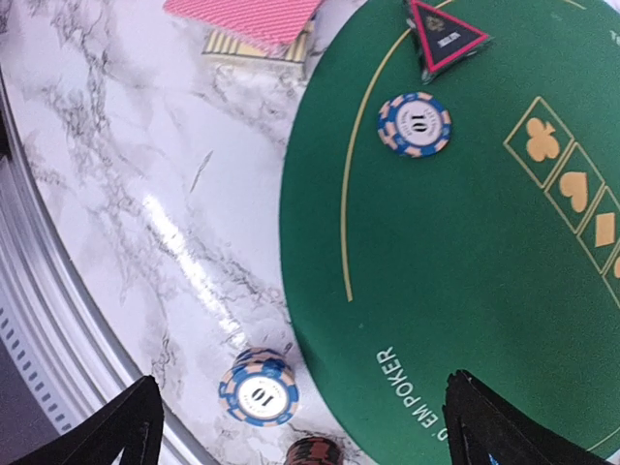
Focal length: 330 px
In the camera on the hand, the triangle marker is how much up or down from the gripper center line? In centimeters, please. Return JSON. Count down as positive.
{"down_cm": -12.2}
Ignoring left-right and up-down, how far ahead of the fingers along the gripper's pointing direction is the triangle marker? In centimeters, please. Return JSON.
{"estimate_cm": 15.6}
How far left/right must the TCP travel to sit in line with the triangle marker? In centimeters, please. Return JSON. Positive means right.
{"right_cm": 9.5}
